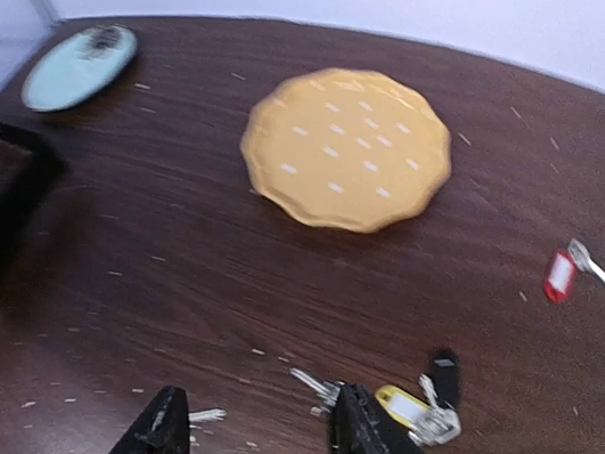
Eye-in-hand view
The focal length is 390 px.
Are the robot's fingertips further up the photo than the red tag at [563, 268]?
No.
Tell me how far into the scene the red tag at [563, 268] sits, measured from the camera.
Somewhere near 27 centimeters.
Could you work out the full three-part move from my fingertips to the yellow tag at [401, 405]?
11 centimeters to the right, 15 centimeters down and 10 centimeters forward to reach the yellow tag at [401, 405].
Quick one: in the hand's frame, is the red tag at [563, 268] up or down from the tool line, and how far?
The up/down offset of the red tag at [563, 268] from the tool axis, in the gripper frame, is 8 centimeters down.
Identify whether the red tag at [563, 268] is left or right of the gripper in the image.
Pretty sure it's right.
